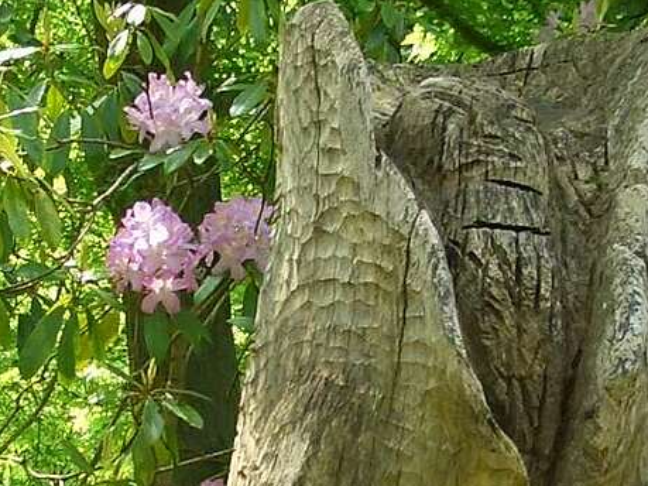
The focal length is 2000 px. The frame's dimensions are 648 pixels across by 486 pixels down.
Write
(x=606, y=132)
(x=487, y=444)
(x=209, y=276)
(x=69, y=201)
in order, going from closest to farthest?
(x=487, y=444), (x=606, y=132), (x=209, y=276), (x=69, y=201)

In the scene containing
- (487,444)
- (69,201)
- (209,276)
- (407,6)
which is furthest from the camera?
(407,6)

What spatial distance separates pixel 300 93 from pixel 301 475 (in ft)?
1.19

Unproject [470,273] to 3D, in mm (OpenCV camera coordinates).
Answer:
(132, 27, 1799)

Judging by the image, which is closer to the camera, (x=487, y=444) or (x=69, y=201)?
(x=487, y=444)

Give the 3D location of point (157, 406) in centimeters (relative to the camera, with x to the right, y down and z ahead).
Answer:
(-21, 21, 254)

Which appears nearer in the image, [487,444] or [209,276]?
[487,444]

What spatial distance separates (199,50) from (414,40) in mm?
1742

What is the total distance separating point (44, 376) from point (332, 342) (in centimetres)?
126

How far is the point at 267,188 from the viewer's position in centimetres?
299

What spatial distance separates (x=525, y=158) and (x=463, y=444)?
0.33 metres

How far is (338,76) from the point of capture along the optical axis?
1821 millimetres

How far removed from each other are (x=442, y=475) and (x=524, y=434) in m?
0.11

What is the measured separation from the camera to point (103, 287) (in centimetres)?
266

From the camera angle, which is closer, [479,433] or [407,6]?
[479,433]

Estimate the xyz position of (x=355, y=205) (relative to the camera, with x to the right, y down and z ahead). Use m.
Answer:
(0.03, -0.03, 1.75)

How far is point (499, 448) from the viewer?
1.67 m

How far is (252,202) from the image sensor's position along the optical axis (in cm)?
240

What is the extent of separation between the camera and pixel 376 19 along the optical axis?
3038 mm

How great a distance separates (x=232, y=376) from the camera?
4.72m

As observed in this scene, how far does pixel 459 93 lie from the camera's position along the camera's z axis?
1961mm

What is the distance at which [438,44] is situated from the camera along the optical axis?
5184mm

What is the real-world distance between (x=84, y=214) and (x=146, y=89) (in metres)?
0.24
